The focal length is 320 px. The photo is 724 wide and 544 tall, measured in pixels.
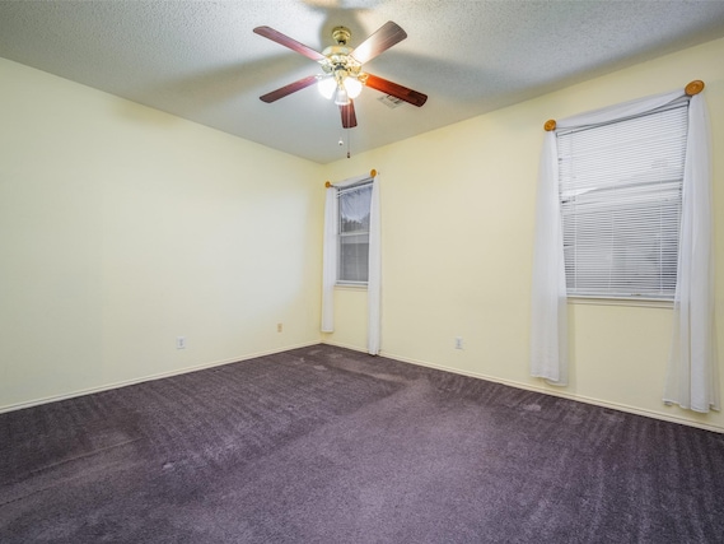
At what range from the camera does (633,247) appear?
225cm

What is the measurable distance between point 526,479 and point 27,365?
3503 millimetres

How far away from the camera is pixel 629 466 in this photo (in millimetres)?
1635

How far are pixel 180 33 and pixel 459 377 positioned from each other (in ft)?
11.3

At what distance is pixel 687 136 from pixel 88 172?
4505 mm

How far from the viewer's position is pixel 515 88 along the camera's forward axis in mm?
2561

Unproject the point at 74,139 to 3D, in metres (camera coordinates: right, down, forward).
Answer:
(-2.33, -1.08, 2.71)

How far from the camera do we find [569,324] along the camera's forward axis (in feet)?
8.15

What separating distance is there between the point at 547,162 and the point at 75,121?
3.87 meters

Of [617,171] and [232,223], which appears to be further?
[232,223]

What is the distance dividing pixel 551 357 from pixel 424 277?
1.43m

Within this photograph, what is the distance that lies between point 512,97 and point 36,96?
12.4ft

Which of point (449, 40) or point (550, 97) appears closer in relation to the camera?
point (449, 40)

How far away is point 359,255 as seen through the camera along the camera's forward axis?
14.0 feet

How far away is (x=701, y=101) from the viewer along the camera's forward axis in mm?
1944

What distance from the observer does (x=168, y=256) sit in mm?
3220

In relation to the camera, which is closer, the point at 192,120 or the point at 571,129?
the point at 571,129

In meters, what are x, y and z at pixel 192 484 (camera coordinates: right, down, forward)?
(-0.83, 1.05, 1.61)

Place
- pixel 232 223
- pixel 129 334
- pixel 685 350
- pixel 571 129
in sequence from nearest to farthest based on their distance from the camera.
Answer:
pixel 685 350 → pixel 571 129 → pixel 129 334 → pixel 232 223

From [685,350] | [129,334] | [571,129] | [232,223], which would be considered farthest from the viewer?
[232,223]

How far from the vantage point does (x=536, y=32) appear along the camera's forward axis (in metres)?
1.95

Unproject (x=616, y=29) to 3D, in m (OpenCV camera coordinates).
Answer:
(1.58, -1.50, 1.89)

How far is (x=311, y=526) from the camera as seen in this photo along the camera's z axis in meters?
1.33
